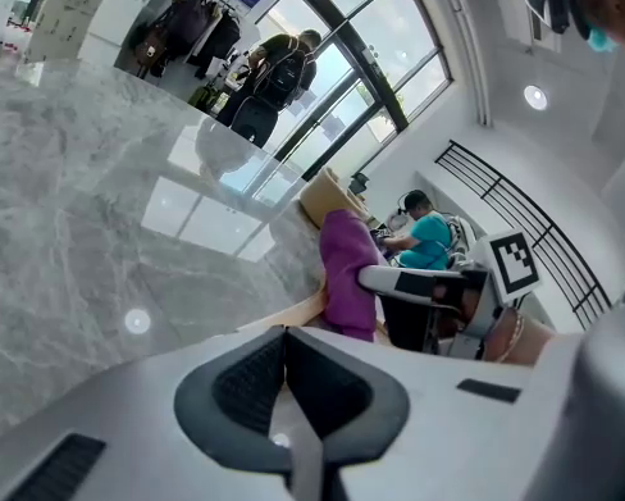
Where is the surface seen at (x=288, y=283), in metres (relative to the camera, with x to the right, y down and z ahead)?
(-0.025, 0.037, 0.211)

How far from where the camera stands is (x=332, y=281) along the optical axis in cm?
22.1

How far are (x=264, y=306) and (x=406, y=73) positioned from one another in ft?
15.996

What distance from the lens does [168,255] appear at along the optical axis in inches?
4.66

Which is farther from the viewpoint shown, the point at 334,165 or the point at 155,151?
the point at 334,165

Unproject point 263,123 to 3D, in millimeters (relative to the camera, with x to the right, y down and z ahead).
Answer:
(-341, -933, 1216)

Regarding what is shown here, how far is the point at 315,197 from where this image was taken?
38.4cm

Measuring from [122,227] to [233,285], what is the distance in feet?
0.320

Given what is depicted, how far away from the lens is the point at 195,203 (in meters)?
0.171

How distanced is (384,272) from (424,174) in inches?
213.32

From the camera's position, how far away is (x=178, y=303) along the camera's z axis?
107 millimetres

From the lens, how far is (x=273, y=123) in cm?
126.0

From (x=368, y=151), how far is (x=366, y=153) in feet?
0.136

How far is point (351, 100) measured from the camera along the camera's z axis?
302.6 cm

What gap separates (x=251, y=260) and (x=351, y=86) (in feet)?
13.126

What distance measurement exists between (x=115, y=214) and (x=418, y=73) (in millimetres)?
5186

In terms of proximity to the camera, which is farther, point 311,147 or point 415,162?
point 415,162

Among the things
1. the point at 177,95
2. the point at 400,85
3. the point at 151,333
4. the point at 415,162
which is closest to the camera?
the point at 151,333

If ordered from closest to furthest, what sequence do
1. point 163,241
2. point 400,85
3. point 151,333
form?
point 151,333 → point 163,241 → point 400,85

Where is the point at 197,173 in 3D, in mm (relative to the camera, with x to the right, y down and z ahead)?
(-142, -96, 204)

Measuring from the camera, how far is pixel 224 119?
3.799ft

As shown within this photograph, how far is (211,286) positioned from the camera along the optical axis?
0.135 meters

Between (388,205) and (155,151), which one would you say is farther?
(388,205)
